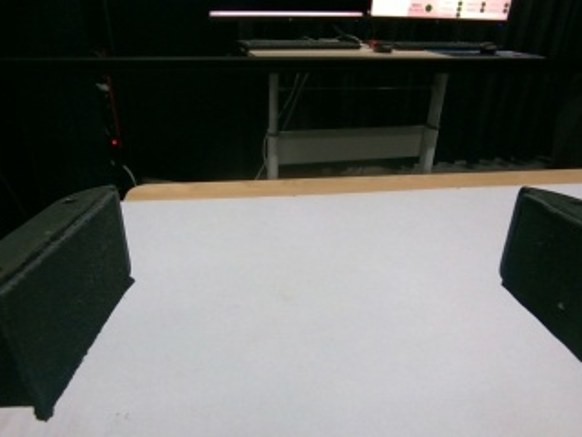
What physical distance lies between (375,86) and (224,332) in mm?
2193

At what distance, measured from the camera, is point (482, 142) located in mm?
2584

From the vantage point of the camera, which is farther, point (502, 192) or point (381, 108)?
point (381, 108)

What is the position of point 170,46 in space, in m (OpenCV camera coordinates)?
(-0.578, -0.821, 1.872)

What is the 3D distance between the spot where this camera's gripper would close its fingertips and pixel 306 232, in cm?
27.7

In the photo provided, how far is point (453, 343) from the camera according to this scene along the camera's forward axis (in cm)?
25.7

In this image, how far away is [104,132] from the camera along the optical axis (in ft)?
4.640

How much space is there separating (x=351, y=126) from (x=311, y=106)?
272 mm

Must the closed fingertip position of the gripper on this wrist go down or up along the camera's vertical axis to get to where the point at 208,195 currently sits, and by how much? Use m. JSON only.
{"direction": "up", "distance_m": 0.030}

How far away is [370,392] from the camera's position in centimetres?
22.1

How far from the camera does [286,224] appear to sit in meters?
0.400

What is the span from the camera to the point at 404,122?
7.683 feet

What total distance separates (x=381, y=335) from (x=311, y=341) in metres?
0.047

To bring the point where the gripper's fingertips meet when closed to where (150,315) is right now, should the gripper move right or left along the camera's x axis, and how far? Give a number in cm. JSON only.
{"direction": "left", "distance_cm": 10.6}

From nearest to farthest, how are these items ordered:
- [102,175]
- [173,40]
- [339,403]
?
[339,403] < [102,175] < [173,40]

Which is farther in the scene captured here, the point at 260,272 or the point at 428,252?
the point at 428,252

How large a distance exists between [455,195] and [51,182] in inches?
52.85

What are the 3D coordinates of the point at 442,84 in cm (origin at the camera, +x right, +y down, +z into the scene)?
(70.2, -61.9, 183.1)

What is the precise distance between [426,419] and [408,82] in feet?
7.550

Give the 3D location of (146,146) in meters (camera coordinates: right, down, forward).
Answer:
(-0.777, -0.386, 2.109)

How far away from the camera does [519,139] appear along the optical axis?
2.606 metres

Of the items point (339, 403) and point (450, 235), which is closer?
point (339, 403)

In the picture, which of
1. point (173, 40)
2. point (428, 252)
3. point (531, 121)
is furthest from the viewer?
point (531, 121)

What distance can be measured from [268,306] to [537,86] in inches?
111.47

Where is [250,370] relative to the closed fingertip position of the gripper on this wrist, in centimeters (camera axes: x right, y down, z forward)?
(-3.3, 8.8, 12.1)

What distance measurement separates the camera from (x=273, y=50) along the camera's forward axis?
142.6 centimetres

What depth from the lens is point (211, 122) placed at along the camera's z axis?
208.7 centimetres
